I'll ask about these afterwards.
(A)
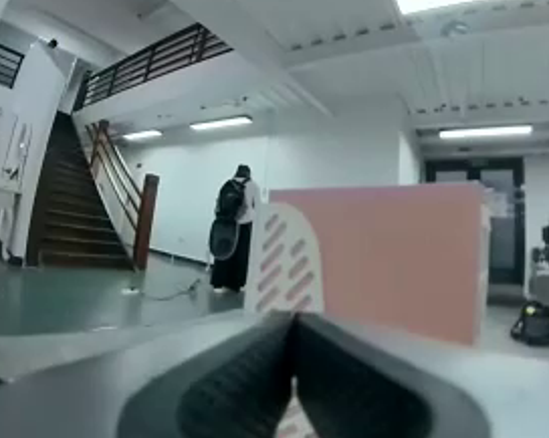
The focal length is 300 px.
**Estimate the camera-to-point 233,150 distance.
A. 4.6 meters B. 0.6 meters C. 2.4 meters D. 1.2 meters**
A. 4.6 meters

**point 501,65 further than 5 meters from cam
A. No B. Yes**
A. No

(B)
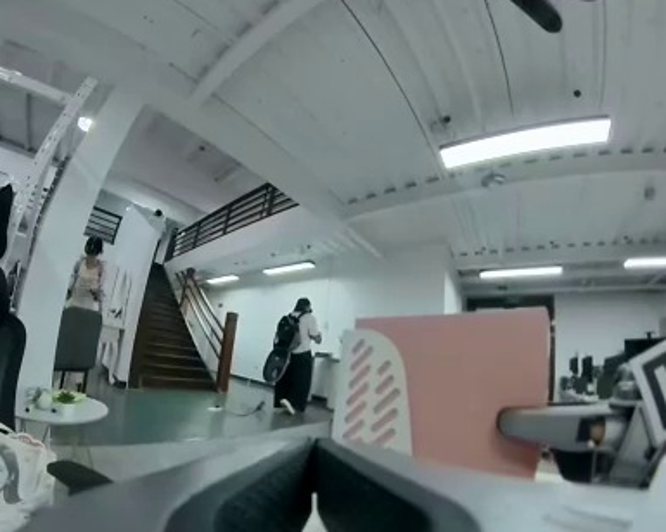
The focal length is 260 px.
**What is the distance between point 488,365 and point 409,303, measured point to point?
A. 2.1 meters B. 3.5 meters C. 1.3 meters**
B. 3.5 meters

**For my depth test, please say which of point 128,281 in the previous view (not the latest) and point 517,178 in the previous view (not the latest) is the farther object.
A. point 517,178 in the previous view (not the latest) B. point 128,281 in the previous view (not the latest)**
A. point 517,178 in the previous view (not the latest)

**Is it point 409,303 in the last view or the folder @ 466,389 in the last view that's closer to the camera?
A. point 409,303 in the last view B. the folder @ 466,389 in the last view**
B. the folder @ 466,389 in the last view

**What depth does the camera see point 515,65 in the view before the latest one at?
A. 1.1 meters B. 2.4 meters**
B. 2.4 meters

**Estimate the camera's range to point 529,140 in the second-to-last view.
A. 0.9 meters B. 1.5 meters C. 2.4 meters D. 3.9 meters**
D. 3.9 meters

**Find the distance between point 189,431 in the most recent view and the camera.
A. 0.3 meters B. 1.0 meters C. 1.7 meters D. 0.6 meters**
C. 1.7 meters

